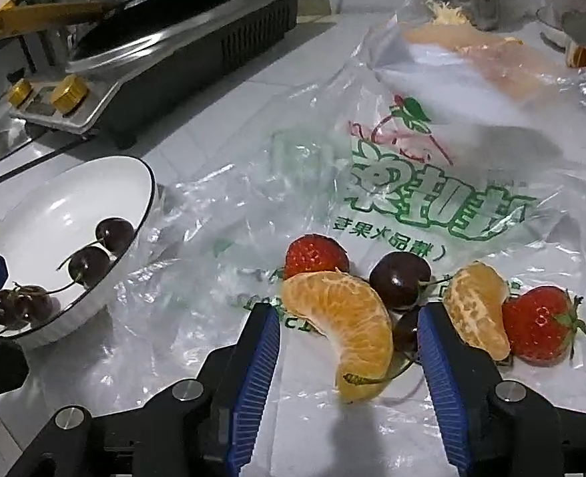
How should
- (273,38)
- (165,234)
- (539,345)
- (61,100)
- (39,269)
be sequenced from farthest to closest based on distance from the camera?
(273,38) → (61,100) → (39,269) → (165,234) → (539,345)

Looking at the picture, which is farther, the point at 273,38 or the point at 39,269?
the point at 273,38

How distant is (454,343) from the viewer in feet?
0.310

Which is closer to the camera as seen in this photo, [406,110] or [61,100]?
[406,110]

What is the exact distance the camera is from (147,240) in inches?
9.01

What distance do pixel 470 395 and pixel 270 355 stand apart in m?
0.054

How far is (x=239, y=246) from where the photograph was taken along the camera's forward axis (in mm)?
249

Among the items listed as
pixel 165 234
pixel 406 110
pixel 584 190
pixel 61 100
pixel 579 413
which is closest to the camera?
pixel 579 413

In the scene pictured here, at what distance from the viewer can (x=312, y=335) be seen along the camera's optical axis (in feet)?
0.647

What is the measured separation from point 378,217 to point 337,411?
12.1 centimetres

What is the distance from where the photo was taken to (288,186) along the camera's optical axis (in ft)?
0.806

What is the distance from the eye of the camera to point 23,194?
410mm

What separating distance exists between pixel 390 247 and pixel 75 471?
19.5 cm

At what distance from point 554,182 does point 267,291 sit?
0.534ft

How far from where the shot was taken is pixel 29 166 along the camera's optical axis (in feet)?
1.519

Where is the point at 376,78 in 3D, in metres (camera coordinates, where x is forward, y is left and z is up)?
(0.199, -0.042, 0.083)

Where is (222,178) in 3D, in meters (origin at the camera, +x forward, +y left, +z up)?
(0.248, 0.044, 0.036)

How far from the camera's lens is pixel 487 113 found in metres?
0.175

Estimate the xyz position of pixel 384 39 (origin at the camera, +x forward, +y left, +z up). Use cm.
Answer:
(18.2, -4.3, 9.8)

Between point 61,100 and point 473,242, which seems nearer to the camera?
point 473,242

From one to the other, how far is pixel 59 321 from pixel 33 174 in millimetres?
336

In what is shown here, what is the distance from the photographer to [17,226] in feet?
1.011

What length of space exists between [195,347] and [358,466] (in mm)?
102
